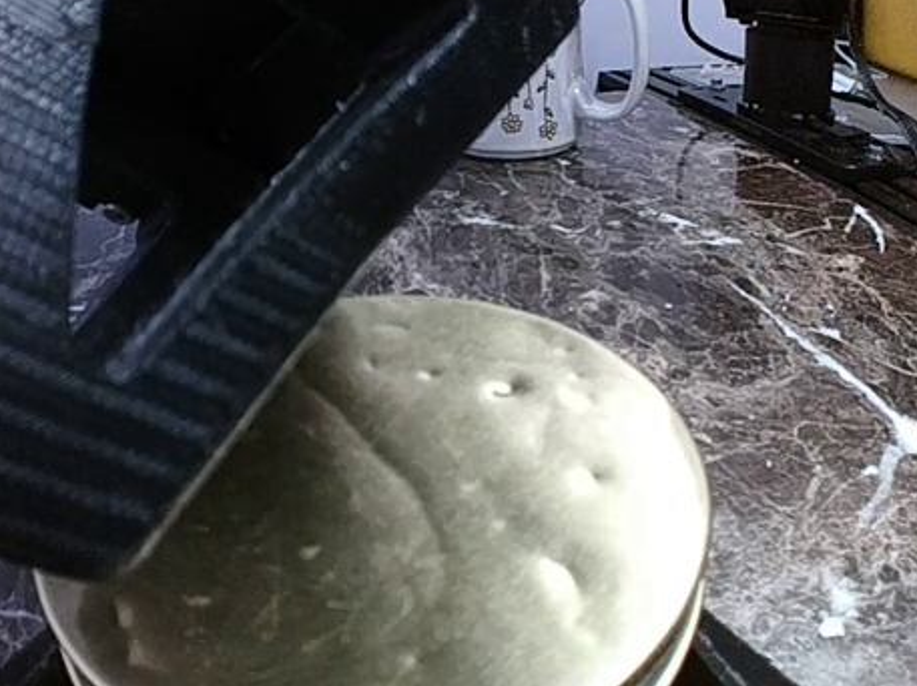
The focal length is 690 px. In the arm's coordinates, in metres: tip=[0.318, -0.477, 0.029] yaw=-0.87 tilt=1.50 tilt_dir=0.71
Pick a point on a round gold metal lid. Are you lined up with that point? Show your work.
Round gold metal lid: pixel (444, 550)
Spot straight below the gripper: (380, 639)
Offset right in the picture ≈ 0.009 m
Offset up in the picture ≈ -0.008 m, ignoring height (the point only appears above the landing spot because of the viewpoint)
Picture right, in the arm's axes = (cos(yaw), sin(yaw)) = (cos(-0.87), sin(-0.87)) = (0.645, -0.764)
Picture up, in the arm's axes = (-sin(yaw), cos(yaw)) = (0.764, 0.645)
Move = offset right × picture right + offset up × picture up = 0.009 × (0.645, -0.764) + (-0.008) × (0.764, 0.645) = (0.000, -0.012) m
Target = tip + move = (0.318, -0.477) + (0.000, -0.012) = (0.318, -0.489) m
Distance to move = √(0.000² + (-0.012)²) = 0.012 m
Lined up (within 0.02 m)? 0.012 < 0.02, so yes
